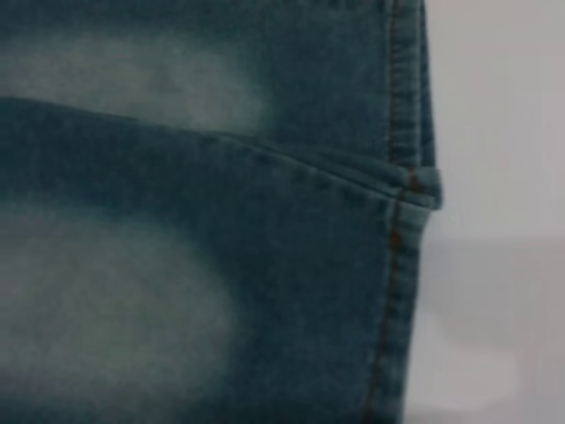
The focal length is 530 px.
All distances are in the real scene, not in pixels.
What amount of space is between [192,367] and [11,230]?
114 millimetres

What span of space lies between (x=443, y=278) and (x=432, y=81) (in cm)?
12.1

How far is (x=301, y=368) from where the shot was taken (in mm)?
245

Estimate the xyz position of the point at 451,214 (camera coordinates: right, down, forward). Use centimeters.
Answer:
(8.5, 0.0, 28.1)

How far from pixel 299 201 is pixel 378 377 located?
9.0 centimetres

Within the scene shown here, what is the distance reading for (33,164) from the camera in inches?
10.75

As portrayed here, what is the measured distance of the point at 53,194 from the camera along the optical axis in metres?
0.272

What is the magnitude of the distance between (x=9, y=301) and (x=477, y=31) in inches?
11.91

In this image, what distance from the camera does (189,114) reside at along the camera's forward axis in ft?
0.988

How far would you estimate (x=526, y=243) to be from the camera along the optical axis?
0.899 ft

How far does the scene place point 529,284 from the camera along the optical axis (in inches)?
10.44

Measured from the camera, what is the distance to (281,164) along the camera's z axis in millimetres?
265

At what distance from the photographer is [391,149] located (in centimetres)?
29.2

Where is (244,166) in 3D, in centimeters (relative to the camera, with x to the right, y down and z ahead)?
(-2.2, -2.3, 26.5)

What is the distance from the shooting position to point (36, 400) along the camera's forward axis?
0.783 feet

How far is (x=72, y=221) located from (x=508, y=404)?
0.223 meters

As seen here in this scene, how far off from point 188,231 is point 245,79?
10.1 centimetres

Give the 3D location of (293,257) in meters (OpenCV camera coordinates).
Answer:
(0.002, 0.022, 0.263)
